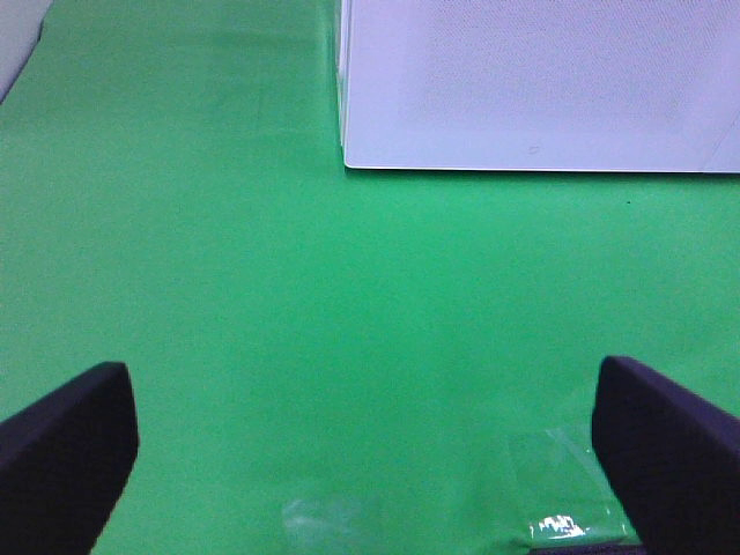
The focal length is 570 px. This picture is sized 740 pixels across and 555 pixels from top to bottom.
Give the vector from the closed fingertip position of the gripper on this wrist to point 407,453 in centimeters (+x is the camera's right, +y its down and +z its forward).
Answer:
(2.7, 10.2, 26.1)

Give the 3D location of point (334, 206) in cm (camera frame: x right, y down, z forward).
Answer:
(-3.1, -4.3, 53.5)

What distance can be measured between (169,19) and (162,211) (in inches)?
14.11

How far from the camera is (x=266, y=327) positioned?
1.446 feet

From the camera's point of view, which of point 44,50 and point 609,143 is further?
point 44,50

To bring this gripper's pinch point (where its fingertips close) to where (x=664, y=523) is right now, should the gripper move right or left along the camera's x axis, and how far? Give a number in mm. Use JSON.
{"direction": "right", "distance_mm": 51}

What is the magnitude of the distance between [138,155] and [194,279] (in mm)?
176

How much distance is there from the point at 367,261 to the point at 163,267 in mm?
169

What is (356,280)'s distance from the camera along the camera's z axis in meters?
0.477

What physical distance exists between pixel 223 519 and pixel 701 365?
0.362 m

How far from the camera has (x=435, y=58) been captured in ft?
1.540

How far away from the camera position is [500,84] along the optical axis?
1.615 ft

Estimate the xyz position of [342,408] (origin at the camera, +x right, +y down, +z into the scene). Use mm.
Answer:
(-17, 110, 400)

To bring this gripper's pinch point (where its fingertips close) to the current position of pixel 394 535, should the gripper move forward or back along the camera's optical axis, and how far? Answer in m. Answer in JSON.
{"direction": "forward", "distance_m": 0.226}

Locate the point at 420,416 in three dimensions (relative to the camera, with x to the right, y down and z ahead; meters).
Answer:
(0.037, 0.115, 0.399)

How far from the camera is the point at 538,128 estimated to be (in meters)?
0.529

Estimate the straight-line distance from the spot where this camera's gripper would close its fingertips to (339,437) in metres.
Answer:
0.282

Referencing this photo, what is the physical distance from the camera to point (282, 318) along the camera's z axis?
0.447 meters

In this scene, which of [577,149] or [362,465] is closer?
[362,465]

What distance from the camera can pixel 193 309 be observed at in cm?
44.8

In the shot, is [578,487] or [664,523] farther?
[578,487]

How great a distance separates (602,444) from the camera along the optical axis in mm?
120

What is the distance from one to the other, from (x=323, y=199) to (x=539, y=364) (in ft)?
0.799

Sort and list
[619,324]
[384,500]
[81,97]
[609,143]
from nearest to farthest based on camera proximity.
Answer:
[384,500] → [619,324] → [609,143] → [81,97]

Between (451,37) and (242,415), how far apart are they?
328 mm

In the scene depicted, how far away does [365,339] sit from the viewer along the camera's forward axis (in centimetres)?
43.9

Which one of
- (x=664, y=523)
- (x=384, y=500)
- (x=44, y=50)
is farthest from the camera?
(x=44, y=50)
